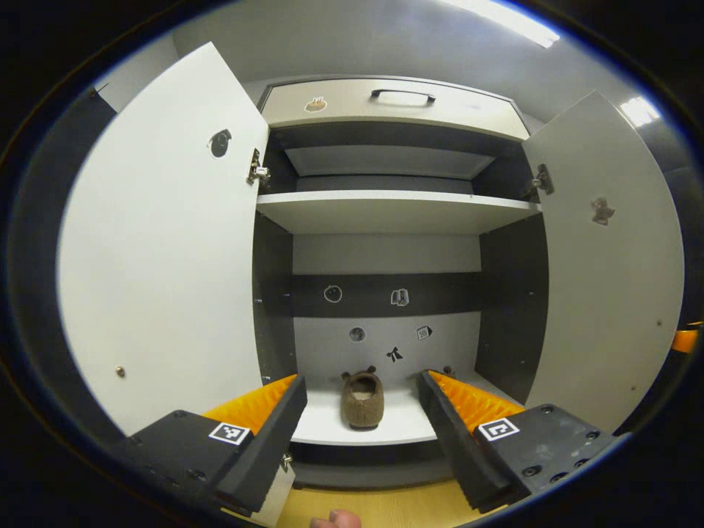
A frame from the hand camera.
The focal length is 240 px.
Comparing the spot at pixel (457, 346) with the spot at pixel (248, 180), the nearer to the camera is the spot at pixel (248, 180).
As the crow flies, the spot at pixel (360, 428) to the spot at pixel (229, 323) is 32.7 centimeters.
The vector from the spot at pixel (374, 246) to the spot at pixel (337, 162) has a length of 25.0 centimeters.
